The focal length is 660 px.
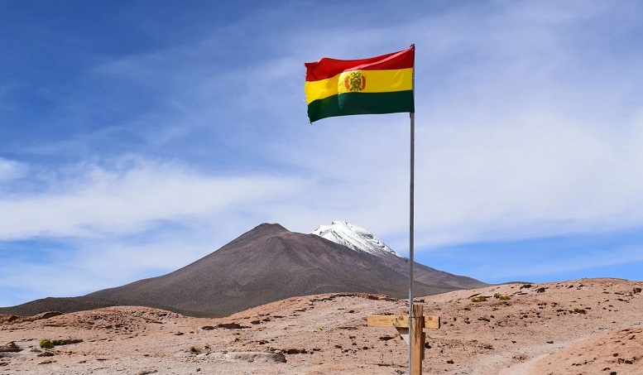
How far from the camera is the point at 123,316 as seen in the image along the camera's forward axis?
136 feet

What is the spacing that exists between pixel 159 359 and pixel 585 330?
22.3 meters

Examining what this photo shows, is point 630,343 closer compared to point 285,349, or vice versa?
point 630,343

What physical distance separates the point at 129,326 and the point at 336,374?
72.4 feet

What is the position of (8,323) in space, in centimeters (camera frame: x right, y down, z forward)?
(-1929, 837, 4062)

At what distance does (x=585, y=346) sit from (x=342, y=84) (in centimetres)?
1223

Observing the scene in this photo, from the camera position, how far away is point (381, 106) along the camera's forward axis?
15367 mm

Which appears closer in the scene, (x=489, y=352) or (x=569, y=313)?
(x=489, y=352)

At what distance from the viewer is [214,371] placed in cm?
2206

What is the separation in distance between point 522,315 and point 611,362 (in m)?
17.4

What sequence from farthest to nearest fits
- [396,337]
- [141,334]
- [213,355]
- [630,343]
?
1. [141,334]
2. [396,337]
3. [213,355]
4. [630,343]

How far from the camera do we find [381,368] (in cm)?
2278

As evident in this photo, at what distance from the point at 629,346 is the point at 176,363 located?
49.2 ft

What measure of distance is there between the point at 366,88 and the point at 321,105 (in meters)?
1.32

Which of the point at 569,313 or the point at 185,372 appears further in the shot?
the point at 569,313

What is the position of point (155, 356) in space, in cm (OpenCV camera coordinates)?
(-666, 676, 2639)

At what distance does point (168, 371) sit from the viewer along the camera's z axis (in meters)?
22.2

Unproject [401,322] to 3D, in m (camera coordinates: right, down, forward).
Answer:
(1.85, 3.10, 15.16)

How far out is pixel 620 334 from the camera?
69.4 ft

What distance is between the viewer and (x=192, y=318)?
45.4 meters

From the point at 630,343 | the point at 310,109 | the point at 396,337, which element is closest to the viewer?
the point at 310,109

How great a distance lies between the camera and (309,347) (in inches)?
1113

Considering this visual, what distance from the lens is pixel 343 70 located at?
15.9 metres
